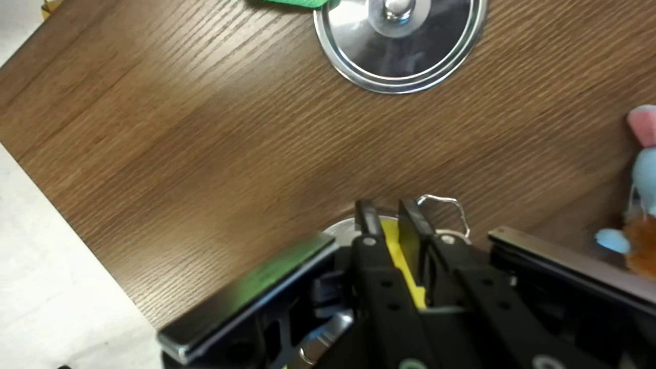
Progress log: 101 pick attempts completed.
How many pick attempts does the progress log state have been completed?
101 pick attempts
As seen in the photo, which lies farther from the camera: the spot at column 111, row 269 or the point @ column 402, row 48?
the spot at column 111, row 269
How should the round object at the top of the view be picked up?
It should be grasped by its central knob and lifted straight up.
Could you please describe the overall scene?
A dark gripper reaches over a brown wood-grain surface, with a yellow item between its fingers and a shiny metal object partly hidden beneath it. Further away there is a round metal item with a central knob beside something green, and a colourful soft toy is partly visible at the right.
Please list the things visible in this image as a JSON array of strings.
["robot gripper", "metal lid with a knob", "green object at the top edge", "yellow object between the gripper fingers", "metal pot or bowl partly hidden by the gripper", "plush toy", "wooden surface"]
